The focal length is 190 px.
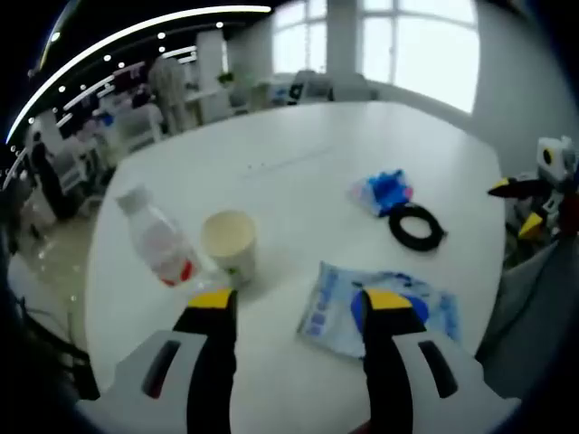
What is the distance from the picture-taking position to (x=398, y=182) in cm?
37.3

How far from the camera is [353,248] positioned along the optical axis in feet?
0.911

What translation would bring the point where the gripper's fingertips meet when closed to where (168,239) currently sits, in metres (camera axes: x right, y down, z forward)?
(-0.110, -0.027, 0.017)

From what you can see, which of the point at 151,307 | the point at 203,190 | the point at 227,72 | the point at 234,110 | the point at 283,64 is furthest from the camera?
the point at 283,64

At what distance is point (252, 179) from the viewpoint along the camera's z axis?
41.6cm

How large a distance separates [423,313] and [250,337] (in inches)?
8.50

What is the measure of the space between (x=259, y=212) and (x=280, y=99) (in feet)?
8.830

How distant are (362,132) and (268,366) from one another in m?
0.774

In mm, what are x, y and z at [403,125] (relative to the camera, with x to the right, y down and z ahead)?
(582, -481, 862)

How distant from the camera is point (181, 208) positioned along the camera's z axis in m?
0.344

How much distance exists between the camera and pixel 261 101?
8.174 feet

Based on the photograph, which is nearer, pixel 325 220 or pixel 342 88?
pixel 325 220

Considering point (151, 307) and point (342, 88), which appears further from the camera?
point (342, 88)

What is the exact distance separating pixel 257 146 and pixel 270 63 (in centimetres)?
443.4

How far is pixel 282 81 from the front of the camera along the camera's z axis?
8.568 ft

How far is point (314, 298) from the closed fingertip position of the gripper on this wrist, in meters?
0.089

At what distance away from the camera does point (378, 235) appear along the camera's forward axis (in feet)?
0.968

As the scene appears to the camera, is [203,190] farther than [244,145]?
No

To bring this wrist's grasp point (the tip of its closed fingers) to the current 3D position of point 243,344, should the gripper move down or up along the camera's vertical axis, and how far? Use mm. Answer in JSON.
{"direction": "down", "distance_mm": 97}

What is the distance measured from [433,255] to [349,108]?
1069 mm

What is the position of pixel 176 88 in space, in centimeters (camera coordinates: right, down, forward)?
(-142.7, -148.2, 159.2)

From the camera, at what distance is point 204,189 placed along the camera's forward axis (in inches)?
15.43

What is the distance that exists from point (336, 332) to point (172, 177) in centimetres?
51.4

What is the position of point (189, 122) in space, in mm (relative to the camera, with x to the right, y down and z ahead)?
(-1426, -1199, 2063)

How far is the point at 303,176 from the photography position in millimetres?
424

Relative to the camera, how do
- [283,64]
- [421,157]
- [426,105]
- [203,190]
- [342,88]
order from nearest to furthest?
[203,190] < [421,157] < [342,88] < [426,105] < [283,64]

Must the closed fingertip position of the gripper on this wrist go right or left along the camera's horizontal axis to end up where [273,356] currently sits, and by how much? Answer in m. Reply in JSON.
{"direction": "left", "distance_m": 0.023}
